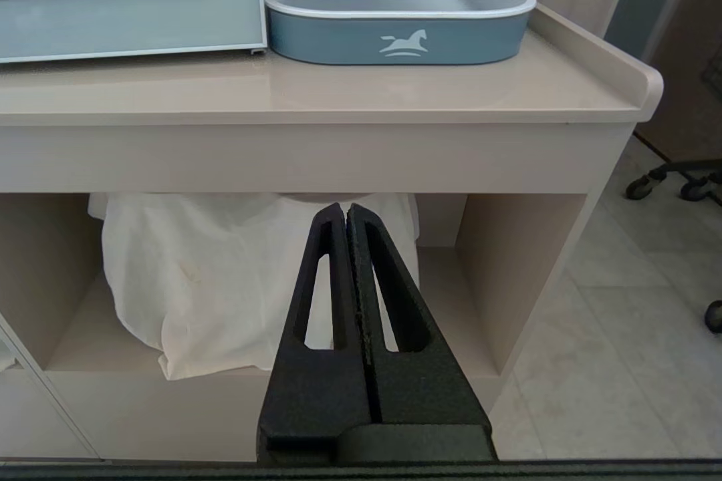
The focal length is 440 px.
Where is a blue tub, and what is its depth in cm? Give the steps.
Position in the image: (336, 32)
Opposite edges: (270, 32), (524, 32)
Span in the image = 524 - 270 = 254 px
Real span ≈ 31.0 cm
Distance = focal length * real span / span in the image = 440 * 31.0 / 254 = 53.7 cm
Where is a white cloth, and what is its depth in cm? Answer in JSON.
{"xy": [202, 249], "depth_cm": 69.1}
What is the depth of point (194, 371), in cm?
75.6
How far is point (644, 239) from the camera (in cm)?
159.9
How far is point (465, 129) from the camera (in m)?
0.441
